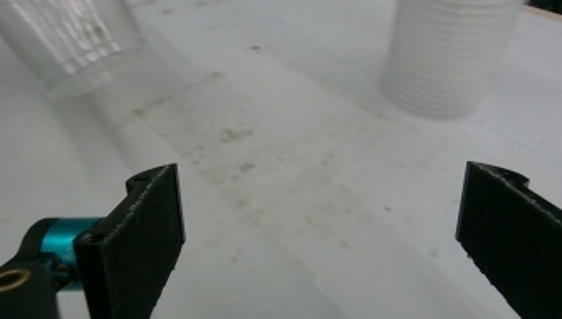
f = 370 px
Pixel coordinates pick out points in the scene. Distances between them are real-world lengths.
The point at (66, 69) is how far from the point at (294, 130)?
Roughly 13.1 cm.
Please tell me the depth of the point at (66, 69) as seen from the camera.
17.7 cm or so.
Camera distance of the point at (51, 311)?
That's 5.2 cm.
